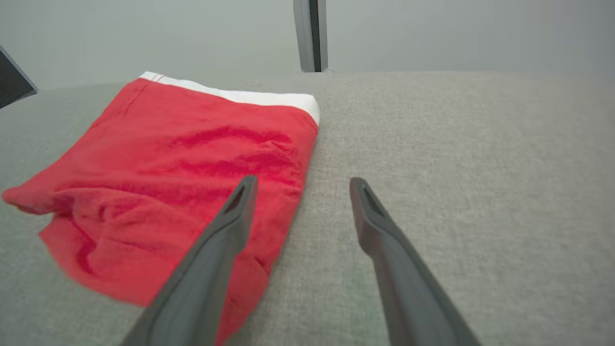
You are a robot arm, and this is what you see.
Prompt: Camera distance of the garment near 168,158?
A. 25.2 cm
B. 14.3 cm
C. 44.5 cm
D. 78.5 cm
Response: B.

Prompt: Which is further into the scene, the point at 336,325 or the point at 455,194?
A. the point at 455,194
B. the point at 336,325
Response: A.

Prompt: Compute the depth of the point at 448,115 in camera coordinates.
A. 6.5 cm
B. 20.7 cm
C. 9.5 cm
D. 14.1 cm
Response: B.

Prompt: Can you tell how far the point at 535,73 is from the camera?
A. 46.8 cm
B. 8.1 cm
C. 26.1 cm
D. 14.6 cm
Response: C.

Prompt: Relative to the camera, is the point at 111,316 farther off than the point at 244,61?
A. Yes
B. No
Response: B.

Prompt: distance from the garment near 168,158 to the point at 111,316?
A. 5.1 cm
B. 15.6 cm
C. 8.9 cm
Response: C.

Prompt: Please tell me the depth of the point at 492,302 as seen from the camera.
A. 10.4 cm
B. 5.3 cm
Response: A.

